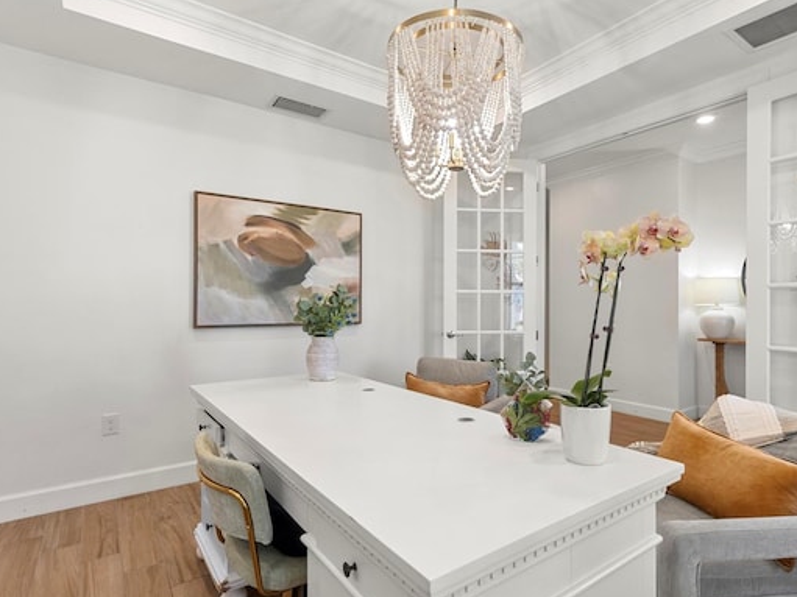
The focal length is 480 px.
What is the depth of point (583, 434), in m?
1.18
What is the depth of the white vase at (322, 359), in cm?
242.4
